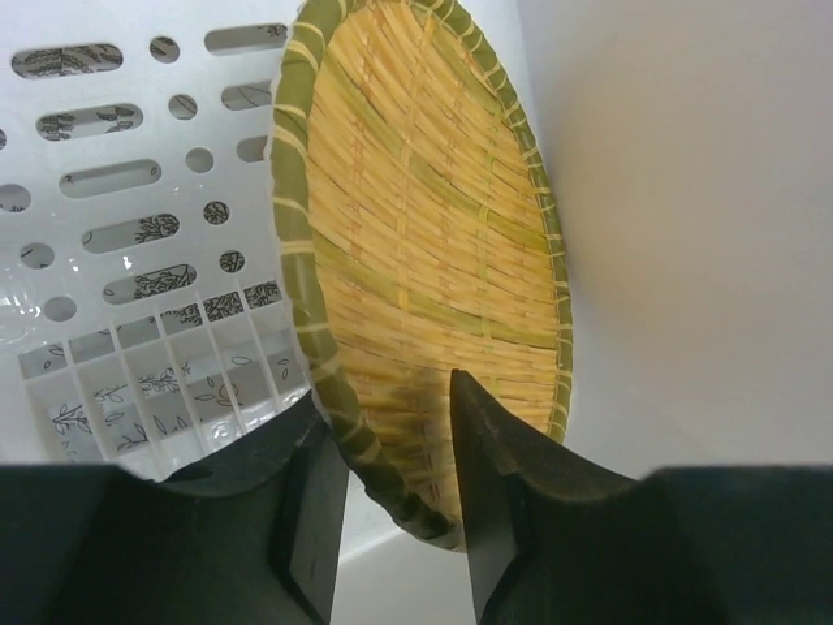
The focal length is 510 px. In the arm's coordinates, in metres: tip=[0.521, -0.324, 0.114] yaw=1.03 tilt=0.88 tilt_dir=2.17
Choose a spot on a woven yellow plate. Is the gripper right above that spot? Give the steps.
Woven yellow plate: at (418, 222)
Going straight down, the gripper lands at: (401, 379)
Gap right in the picture ≈ 0.012 m
Gap up in the picture ≈ 0.047 m
Picture right, in the arm's axes = (cos(yaw), sin(yaw)) = (cos(1.03), sin(1.03)) = (0.515, 0.857)
Picture up, in the arm's axes = (-sin(yaw), cos(yaw)) = (-0.857, 0.515)
Move = gap right · picture right + gap up · picture up = 0.012 · (0.515, 0.857) + 0.047 · (-0.857, 0.515) = (-0.034, 0.034) m
Target = tip + move = (0.521, -0.324) + (-0.034, 0.034) = (0.487, -0.290) m
Length of the move = √((-0.034)² + 0.034²) = 0.048 m
Lined up (within 0.02 m)? 0.048 ≥ 0.02, so no
